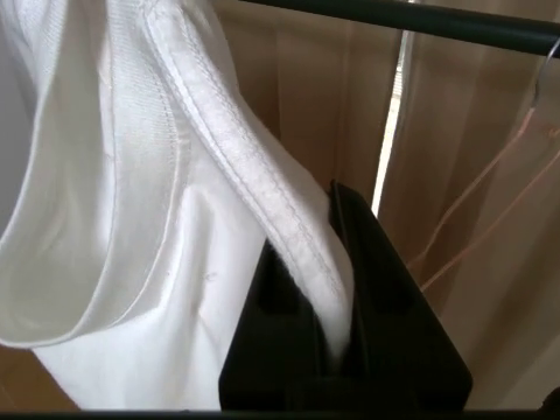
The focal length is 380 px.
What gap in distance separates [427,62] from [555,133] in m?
0.216

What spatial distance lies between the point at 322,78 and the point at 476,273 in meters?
0.511

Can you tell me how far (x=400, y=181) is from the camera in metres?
0.733

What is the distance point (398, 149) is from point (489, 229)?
22.2 cm

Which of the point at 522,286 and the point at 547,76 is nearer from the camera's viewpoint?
the point at 547,76

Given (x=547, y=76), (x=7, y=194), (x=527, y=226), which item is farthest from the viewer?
(x=7, y=194)

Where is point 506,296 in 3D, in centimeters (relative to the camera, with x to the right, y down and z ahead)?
(48.9, 18.7, 78.5)

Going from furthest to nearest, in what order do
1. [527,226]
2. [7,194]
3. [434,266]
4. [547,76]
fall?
1. [7,194]
2. [434,266]
3. [527,226]
4. [547,76]

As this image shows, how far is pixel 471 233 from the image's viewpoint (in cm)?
69.9

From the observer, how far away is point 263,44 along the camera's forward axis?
2.602 ft

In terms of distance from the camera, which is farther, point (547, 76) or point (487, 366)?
point (487, 366)

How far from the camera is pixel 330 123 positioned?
2.666ft

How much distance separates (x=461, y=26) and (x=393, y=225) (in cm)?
54.8

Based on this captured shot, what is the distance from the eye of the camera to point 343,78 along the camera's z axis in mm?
730

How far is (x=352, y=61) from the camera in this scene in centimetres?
69.2

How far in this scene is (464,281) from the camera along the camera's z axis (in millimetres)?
787

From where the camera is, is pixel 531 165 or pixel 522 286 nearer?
pixel 531 165

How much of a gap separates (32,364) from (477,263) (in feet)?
4.919

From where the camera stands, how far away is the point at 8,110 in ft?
4.614

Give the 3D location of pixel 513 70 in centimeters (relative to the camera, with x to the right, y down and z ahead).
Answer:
(33.5, -20.0, 52.1)

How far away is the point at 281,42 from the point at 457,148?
1.306 feet

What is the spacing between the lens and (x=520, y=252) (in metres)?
0.698

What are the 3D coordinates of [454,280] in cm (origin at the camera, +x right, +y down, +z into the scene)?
(37.9, 15.3, 79.9)
